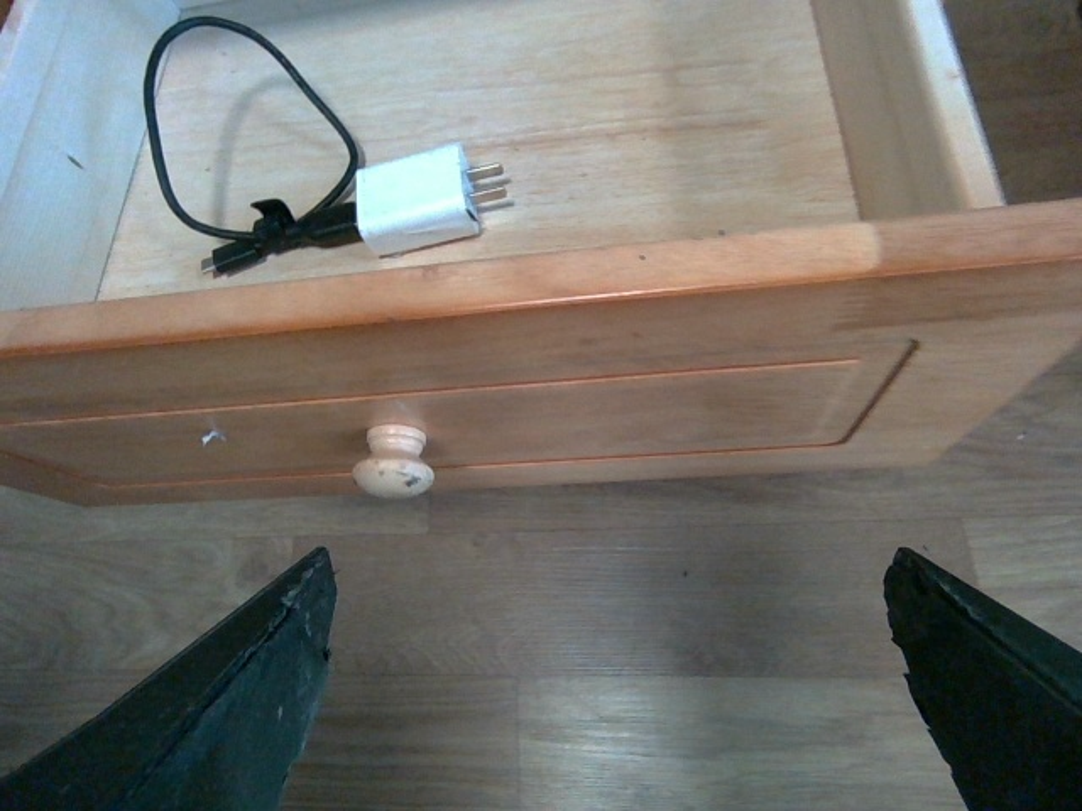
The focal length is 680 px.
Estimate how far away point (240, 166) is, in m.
0.33
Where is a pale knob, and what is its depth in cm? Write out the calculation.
Position in the image: (393, 473)
Edge pixels: (393, 424), (393, 497)
Apparent span = 497 − 424 = 73 px
Actual span ≈ 2.2 cm
Depth = focal length × actual span / apparent span = 680 × 2.2 / 73 = 20.5 cm
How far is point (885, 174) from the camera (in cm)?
22.4
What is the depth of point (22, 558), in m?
0.61
